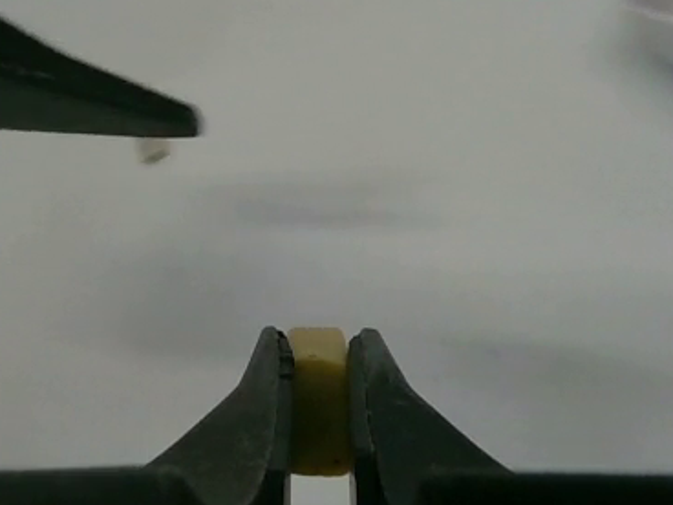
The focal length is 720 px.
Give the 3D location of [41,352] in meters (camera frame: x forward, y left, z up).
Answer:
(0.580, 0.239, -0.080)

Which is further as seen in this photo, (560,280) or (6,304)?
(6,304)

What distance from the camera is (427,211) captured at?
1.298 feet

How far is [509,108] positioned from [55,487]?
0.364 m

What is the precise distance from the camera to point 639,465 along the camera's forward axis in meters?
0.325

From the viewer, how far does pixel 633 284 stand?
1.091 feet

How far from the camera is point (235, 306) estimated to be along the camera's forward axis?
468 millimetres

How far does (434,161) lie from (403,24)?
8.6 cm

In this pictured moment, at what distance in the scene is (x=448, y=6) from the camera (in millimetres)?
397

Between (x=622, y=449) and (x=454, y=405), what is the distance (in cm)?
8.5

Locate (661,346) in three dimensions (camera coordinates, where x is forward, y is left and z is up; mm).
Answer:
(323, -146, -42)

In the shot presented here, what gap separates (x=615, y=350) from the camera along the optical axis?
1.097ft

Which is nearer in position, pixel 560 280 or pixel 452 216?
pixel 560 280

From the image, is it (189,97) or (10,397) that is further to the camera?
(10,397)

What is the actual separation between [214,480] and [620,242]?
302 mm

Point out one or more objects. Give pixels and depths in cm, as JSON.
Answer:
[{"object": "white table", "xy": [469, 66], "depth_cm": 38.8}, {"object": "small yellowish block eraser", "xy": [320, 421], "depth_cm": 11.3}]

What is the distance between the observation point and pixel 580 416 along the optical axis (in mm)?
341

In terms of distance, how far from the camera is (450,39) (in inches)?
15.55
